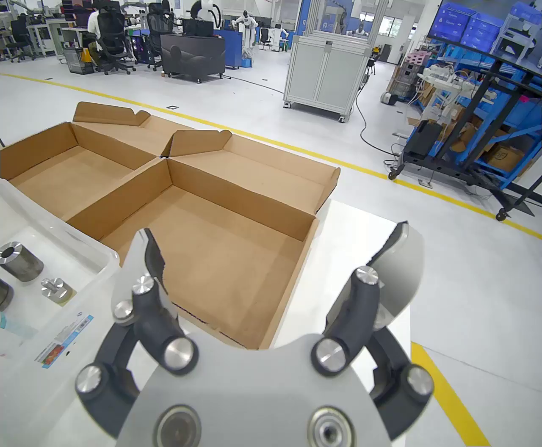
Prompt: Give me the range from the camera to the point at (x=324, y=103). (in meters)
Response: around 2.75 m

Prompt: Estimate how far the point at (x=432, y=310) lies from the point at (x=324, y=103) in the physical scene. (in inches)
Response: around 106 in

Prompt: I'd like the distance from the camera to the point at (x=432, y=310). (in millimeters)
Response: around 957 mm

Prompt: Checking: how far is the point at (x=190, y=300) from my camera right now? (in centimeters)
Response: around 29 cm

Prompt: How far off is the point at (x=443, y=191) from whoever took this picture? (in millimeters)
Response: around 1749 mm

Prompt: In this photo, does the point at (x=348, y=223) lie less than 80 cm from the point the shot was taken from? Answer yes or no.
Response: yes

